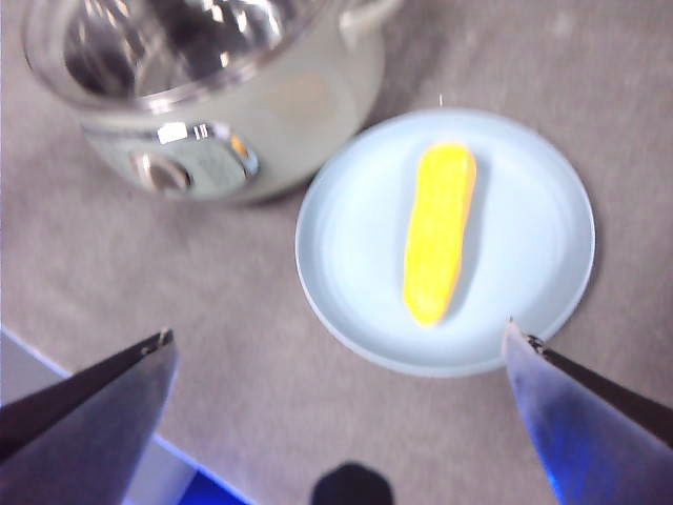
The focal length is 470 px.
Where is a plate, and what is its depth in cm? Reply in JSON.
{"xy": [529, 246], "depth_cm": 32.9}
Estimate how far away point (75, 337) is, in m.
0.384
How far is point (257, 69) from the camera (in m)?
0.277
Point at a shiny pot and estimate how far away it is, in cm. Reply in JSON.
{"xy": [206, 99], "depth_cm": 27.9}
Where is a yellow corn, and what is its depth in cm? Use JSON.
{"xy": [447, 168], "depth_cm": 32.6}
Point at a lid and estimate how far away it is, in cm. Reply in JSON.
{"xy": [150, 55], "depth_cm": 40.6}
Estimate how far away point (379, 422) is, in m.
0.309
